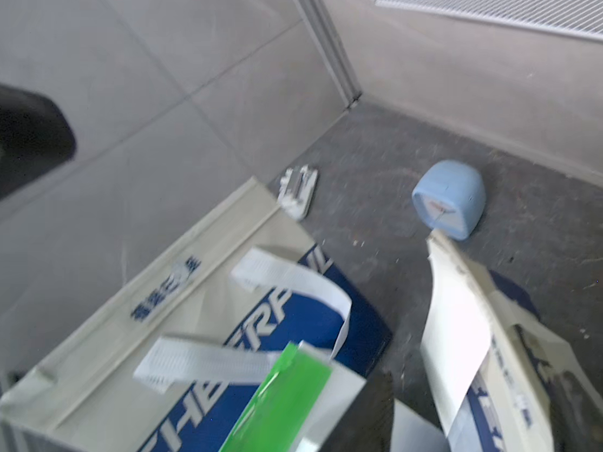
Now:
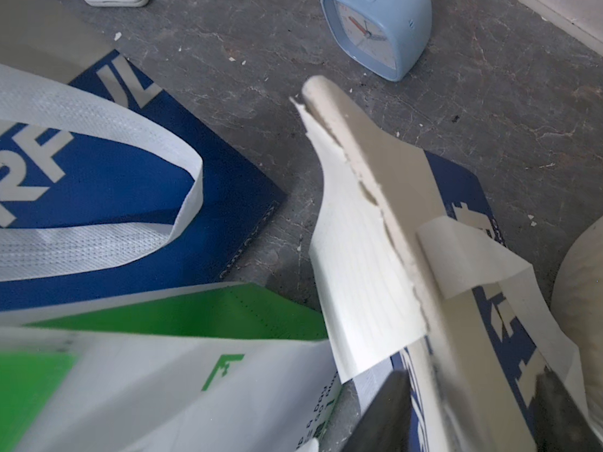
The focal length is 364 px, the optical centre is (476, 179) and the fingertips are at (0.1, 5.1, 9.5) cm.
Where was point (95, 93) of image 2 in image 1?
[305, 267]
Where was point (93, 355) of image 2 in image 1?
[335, 371]
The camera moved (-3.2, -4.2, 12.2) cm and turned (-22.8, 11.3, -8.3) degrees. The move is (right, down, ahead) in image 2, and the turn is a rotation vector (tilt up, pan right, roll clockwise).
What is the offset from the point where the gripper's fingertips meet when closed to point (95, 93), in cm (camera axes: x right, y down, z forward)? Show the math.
Same point in image 1: (305, 267)
Lens distortion: small
Without the rotation = (305, 267) rotated by (22.8, -11.3, 8.3) degrees = (206, 87)
Parallax in x = 206 - 95 = 111 px
Pixels from centre = 206 - 476 = -270 px
Depth = (focal length × move right - pixels from centre × move ahead) / parallax = (364 × (-3.2) - (-270) × 12.2) / 111 = (-1164.8 - (-3294)) / 111 = 2129.2 / 111 = 19.2 cm
Right of the camera ≈ -20.1 cm
Down from the camera ≈ -4.3 cm
From the fingertips = (right, down, depth) - fingertips = (-20.1, -4.3, 19.2) - (0.1, 5.1, 9.5) = (-20.2, -9.4, 9.7) cm
Would closing now pinch that exact spot? no
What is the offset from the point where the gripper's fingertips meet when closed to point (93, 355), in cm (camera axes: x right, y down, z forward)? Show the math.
Same point in image 1: (335, 371)
Lens distortion: small, but non-square pixels can throw off triangulation
Estimated depth ≈ 10.3 cm
Right of the camera ≈ -10.9 cm
Down from the camera ≈ 4.7 cm
From the fingertips = (right, down, depth) - fingertips = (-10.9, 4.7, 10.3) - (0.1, 5.1, 9.5) = (-11.0, -0.4, 0.8) cm
Would closing now pinch that exact spot? no
